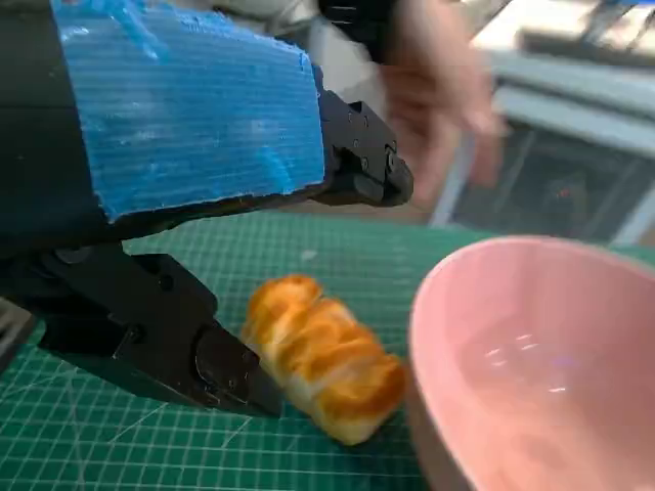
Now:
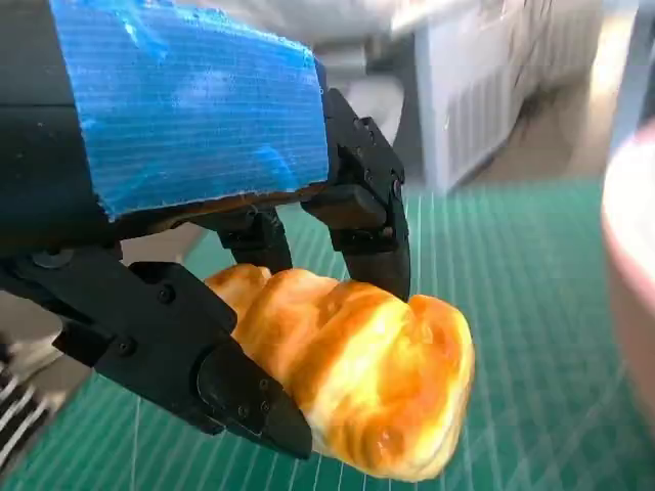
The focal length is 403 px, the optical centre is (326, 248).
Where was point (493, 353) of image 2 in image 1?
hidden
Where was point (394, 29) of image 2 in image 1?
[294, 19]
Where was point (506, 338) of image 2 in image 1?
hidden
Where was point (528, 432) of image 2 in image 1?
hidden
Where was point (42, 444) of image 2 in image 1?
out of view
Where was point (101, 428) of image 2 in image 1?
[28, 422]
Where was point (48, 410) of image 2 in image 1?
out of view
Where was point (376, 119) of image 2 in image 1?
hidden
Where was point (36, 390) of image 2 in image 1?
out of view
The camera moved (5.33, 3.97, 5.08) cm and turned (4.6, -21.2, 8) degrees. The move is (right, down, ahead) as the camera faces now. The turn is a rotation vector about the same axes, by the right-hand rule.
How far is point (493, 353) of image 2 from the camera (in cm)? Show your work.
Match in image 1: hidden, so can't triangulate
Estimated depth ~ 18.9 cm
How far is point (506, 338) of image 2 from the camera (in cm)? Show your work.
Match in image 1: hidden, so can't triangulate
Estimated depth ~ 19.5 cm
